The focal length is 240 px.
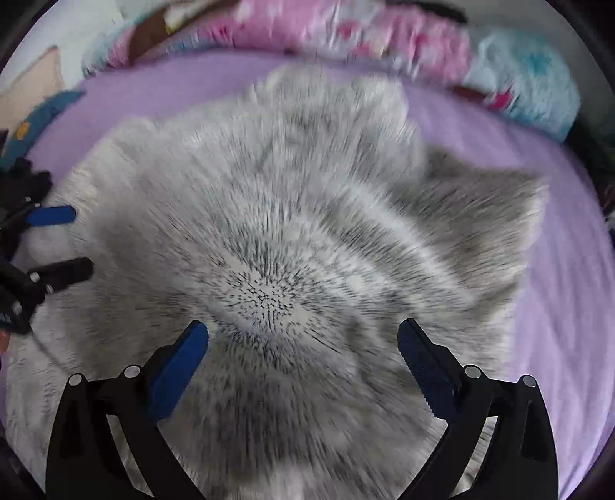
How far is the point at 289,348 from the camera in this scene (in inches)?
5.23

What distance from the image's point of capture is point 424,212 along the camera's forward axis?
15.9 cm

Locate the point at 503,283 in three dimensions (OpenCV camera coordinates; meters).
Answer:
(0.150, 0.019, 0.131)

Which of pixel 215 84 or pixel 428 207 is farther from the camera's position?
pixel 215 84

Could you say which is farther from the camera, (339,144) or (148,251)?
(339,144)

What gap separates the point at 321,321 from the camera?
0.471 feet

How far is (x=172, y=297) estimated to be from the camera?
14.3 cm

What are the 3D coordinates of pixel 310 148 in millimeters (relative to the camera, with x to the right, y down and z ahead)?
(5, -104, 207)

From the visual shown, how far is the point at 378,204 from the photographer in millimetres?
169

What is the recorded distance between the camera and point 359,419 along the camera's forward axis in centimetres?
11.1

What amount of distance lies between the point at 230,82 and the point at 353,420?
0.48 m

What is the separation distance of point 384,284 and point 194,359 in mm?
122

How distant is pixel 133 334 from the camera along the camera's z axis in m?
0.13

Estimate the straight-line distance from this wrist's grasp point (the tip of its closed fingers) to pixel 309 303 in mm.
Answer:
21

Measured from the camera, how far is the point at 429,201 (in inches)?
6.18

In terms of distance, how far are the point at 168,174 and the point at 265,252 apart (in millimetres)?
138

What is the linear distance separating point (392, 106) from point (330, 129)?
9.5cm

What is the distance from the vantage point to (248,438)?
0.339 feet

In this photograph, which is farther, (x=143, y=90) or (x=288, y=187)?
(x=143, y=90)

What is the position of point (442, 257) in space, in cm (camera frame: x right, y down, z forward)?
(9.7, 0.0, 14.6)

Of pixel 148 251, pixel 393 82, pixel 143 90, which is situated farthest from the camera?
pixel 143 90

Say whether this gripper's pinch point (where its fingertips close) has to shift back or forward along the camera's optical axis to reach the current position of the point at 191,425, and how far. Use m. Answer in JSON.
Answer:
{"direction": "back", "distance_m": 0.025}

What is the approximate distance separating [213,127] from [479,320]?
0.31 m

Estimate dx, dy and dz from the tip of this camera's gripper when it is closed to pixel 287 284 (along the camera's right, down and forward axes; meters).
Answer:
(-0.012, -0.020, 0.024)

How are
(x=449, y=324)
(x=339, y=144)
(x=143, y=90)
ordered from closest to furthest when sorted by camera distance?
(x=449, y=324) → (x=339, y=144) → (x=143, y=90)

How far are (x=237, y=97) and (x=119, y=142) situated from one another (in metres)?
0.18

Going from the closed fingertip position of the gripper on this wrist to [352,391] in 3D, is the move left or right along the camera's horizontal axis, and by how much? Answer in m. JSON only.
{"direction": "right", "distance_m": 0.026}
